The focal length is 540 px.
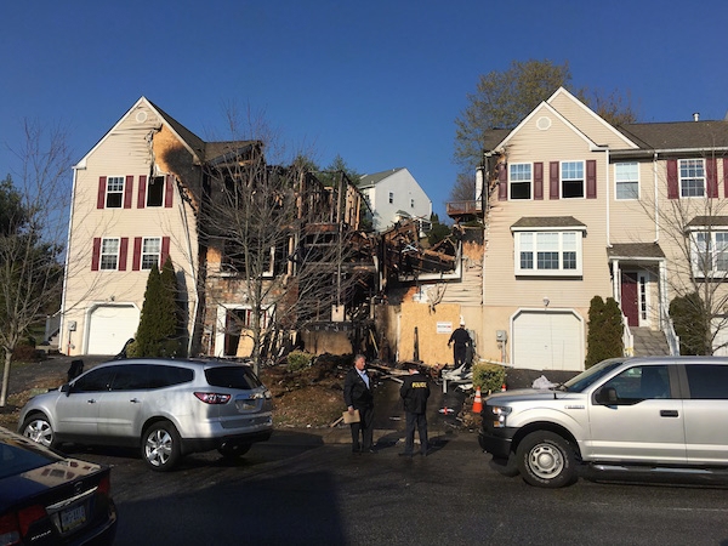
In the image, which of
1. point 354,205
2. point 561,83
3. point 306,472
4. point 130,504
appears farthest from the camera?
point 561,83

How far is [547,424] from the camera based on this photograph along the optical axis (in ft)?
24.0

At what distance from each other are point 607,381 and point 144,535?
5885 mm

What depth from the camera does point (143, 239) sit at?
23.6 metres

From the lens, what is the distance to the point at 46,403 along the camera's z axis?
9.12m

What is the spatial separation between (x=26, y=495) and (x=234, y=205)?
11514 millimetres

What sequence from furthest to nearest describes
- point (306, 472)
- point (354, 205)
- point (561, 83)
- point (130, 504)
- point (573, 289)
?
point (561, 83) > point (354, 205) > point (573, 289) > point (306, 472) > point (130, 504)

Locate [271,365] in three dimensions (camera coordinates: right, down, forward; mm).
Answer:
(-3176, 3176, 18438)

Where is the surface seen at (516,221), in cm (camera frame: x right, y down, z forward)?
(594, -201, 2103)

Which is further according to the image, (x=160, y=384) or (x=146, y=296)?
(x=146, y=296)

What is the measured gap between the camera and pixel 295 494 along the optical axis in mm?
6773

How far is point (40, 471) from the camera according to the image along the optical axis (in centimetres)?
392

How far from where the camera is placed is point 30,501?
11.4 feet

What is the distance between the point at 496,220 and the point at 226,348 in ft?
40.9

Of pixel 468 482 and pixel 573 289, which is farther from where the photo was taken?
pixel 573 289

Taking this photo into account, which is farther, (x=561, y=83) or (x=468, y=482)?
(x=561, y=83)

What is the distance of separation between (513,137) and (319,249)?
9140 millimetres

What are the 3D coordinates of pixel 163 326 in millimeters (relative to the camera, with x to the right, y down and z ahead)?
(-7902, 2125, 21203)

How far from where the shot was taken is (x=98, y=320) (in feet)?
77.6

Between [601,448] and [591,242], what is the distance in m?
14.7

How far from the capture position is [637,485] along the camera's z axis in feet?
24.0

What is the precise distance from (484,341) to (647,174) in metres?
8.90

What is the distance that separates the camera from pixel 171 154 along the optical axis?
2378 cm
